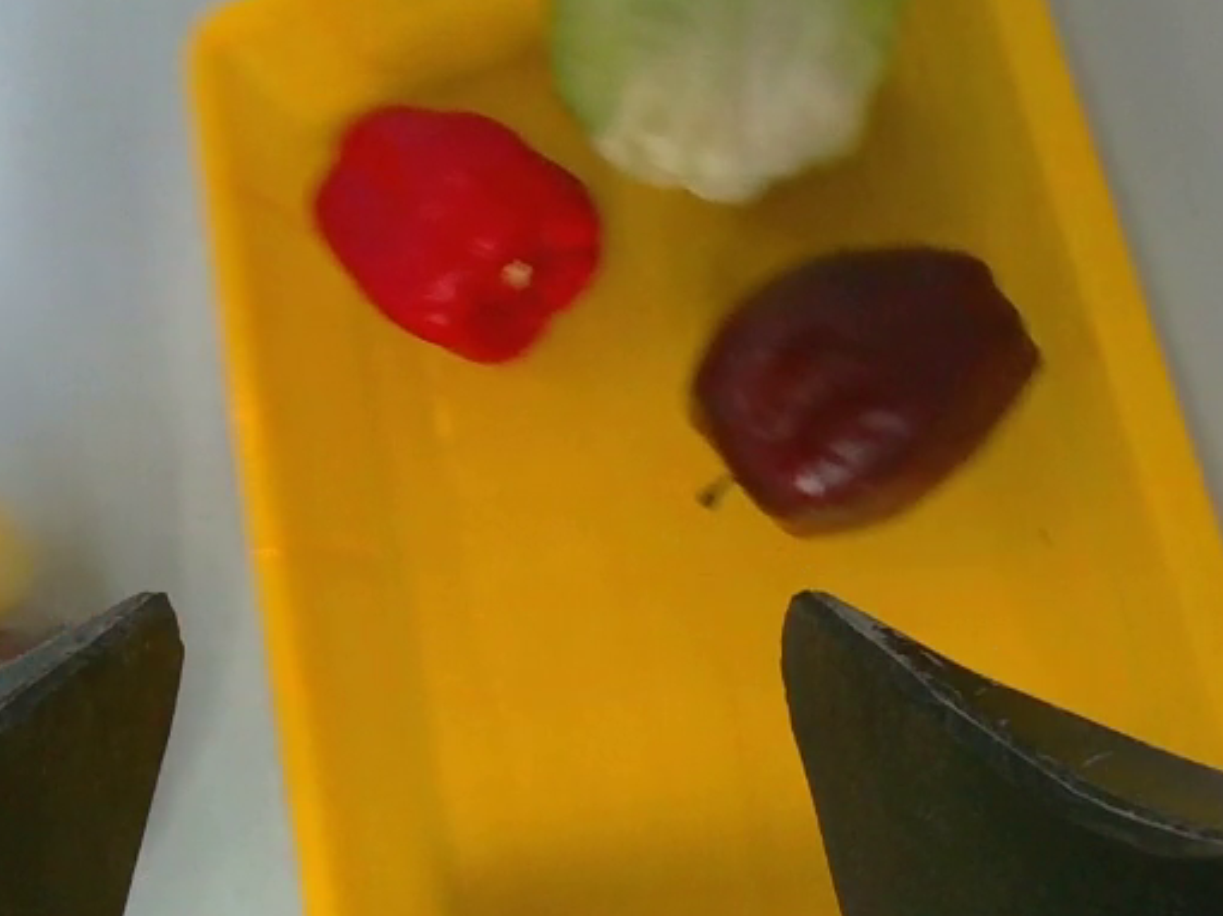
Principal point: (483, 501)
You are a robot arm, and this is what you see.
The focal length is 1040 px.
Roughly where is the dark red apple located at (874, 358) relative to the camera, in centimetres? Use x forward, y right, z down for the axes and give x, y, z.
(25.0, 9.5, -3.5)

